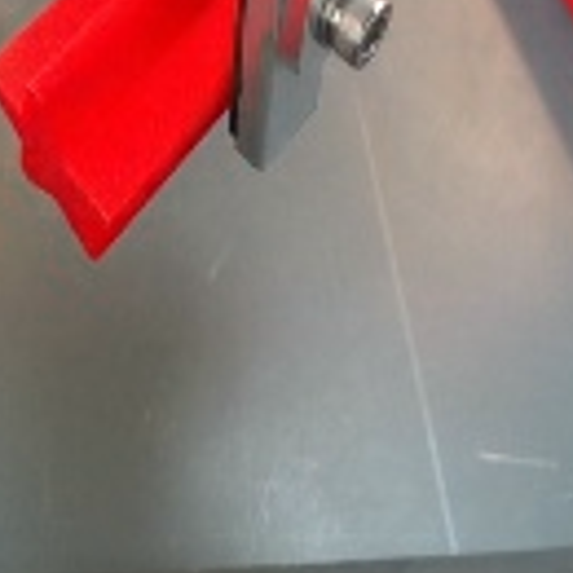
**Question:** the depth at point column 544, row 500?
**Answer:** Point column 544, row 500 has a depth from the camera of 275 mm.

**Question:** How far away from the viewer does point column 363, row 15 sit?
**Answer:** Point column 363, row 15 is at a depth of 119 mm.

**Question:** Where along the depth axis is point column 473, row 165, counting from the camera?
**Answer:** In this image, the depth of point column 473, row 165 is roughly 326 mm.

